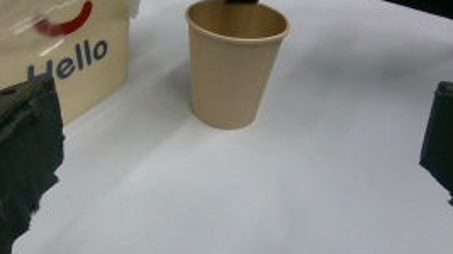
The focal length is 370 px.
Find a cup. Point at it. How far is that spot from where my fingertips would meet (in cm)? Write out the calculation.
Where the fingertips would meet: pixel (238, 104), depth ~ 11.4 cm
Cup: pixel (223, 48), depth ~ 23.9 cm
Ahead = object depth - fingertip depth = 23.9 - 11.4 = 12.5 cm
Right of the fingertips ~ 0.1 cm
Down from the fingertips ~ -2.8 cm
Straight-line distance = sqrt(ahead**2 + right**2 + down**2) = sqrt(12.5**2 + 0.1**2 + (-2.8)**2) = 12.8 cm
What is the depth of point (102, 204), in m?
0.216
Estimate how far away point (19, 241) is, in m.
0.191
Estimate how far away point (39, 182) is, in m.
0.080
